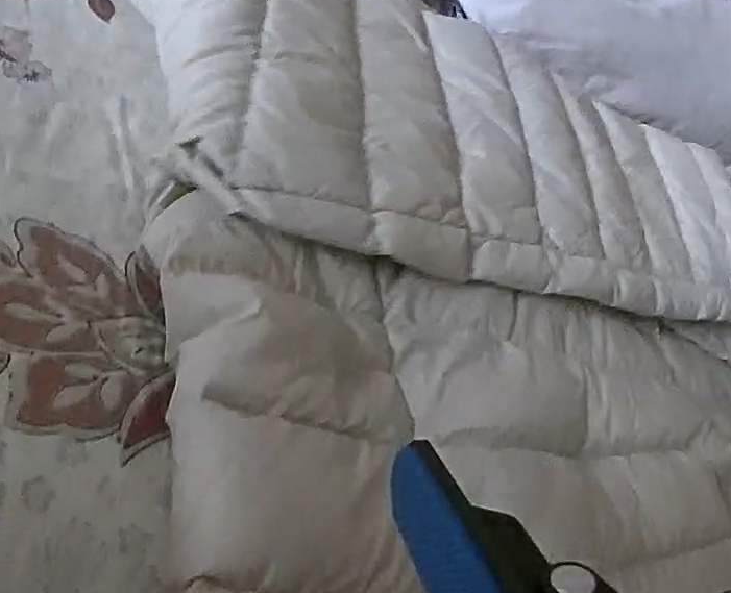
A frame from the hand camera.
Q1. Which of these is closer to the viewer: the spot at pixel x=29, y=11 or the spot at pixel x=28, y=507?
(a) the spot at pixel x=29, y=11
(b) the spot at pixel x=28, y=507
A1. (b) the spot at pixel x=28, y=507

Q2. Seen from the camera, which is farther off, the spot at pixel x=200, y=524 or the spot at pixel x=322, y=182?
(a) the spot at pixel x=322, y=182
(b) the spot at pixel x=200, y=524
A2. (a) the spot at pixel x=322, y=182

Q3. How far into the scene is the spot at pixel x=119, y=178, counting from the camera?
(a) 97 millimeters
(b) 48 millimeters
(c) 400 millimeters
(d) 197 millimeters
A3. (d) 197 millimeters

